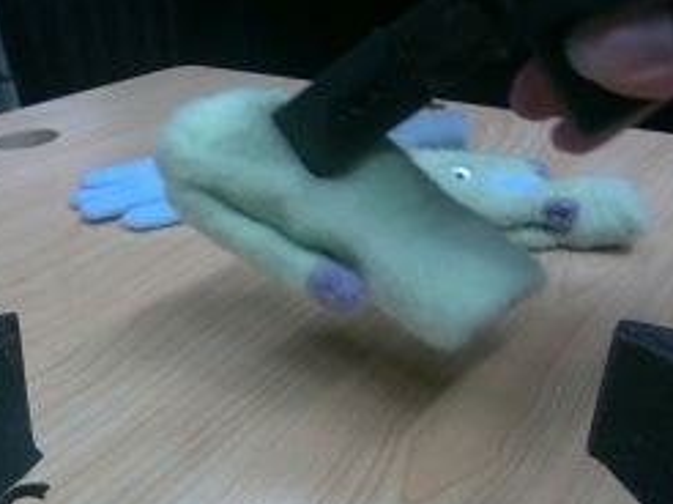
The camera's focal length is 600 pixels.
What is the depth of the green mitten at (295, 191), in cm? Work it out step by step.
Real size ≈ 11.5 cm
Opposite edges: (165, 126), (513, 300)
Apparent size = sqrt((513 - 165)^2 + (300 - 126)^2) = 389 px
Depth = focal length * real size / apparent size = 600 * 11.5 / 389 = 17.7 cm
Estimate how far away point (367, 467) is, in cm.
17.1
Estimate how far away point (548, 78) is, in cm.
13.2
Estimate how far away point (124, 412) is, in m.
0.195
